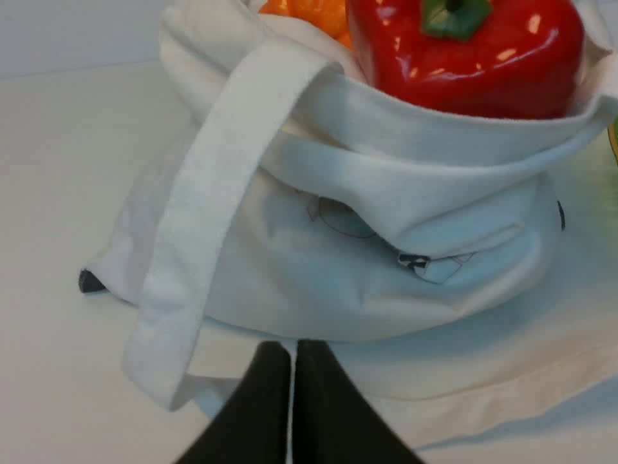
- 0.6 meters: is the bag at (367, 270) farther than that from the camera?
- no
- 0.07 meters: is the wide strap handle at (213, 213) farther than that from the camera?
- yes
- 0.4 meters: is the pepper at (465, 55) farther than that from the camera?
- no
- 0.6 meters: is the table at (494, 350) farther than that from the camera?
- no
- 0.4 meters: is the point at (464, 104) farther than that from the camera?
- no
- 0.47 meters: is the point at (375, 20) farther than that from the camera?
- no
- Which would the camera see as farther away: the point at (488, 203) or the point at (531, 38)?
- Of the point at (488, 203) and the point at (531, 38), the one farther from the camera is the point at (488, 203).
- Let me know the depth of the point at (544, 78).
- The point at (544, 78) sits 0.197 meters from the camera.
